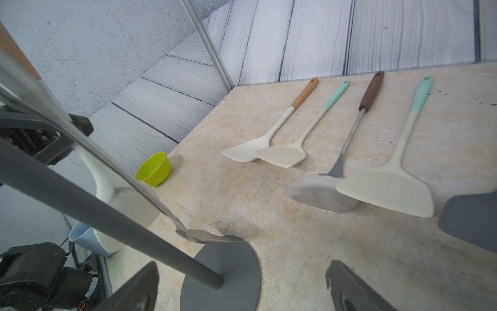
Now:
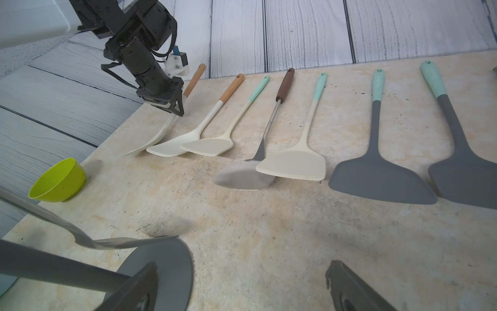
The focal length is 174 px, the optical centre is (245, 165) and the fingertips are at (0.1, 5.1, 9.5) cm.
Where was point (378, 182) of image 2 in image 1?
out of view
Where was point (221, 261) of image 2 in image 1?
[290, 276]
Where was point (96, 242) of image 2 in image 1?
[190, 235]
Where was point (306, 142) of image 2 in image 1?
[399, 163]
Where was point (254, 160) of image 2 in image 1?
[329, 176]
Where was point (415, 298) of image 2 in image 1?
out of view
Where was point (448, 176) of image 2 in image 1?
out of view
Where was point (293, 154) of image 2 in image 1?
[383, 177]
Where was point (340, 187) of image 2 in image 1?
[455, 231]
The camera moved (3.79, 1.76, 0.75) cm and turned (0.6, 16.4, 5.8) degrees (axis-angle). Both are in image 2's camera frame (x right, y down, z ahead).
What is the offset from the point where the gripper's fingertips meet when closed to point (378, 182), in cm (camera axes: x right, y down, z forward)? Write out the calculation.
Match in image 1: out of view, so can't triangulate
Depth by eye ~ 20.0 cm
Right of the camera ~ 15.3 cm
Down from the camera ~ 1.8 cm
Offset = (right, down, depth) - fingertips = (15.3, 1.8, 20.0) - (0.1, 5.1, 9.5) = (15.2, -3.3, 10.5) cm
Between the fingers? no
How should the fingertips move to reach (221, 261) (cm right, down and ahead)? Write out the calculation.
Match in image 1: (290, 276)
Lens distortion: small
Corrected for the turn = (290, 276) rotated by (-0.6, -16.4, -5.8) degrees = (250, 272)
Disparity in x = 250 - 221 = 29 px
Pixels from centre = 250 - 245 = 5 px
Depth = (focal length * move right - pixels from centre * move ahead) / disparity = (174 * 3.79 - 5 * 0.75) / 29 = (659.46 - 3.75) / 29 = 655.71 / 29 = 22.6 cm
Right of the camera ~ -3.1 cm
Down from the camera ~ 11.6 cm
Offset = (right, down, depth) - fingertips = (-3.1, 11.6, 22.6) - (0.1, 5.1, 9.5) = (-3.2, 6.5, 13.1) cm
Between the fingers? no
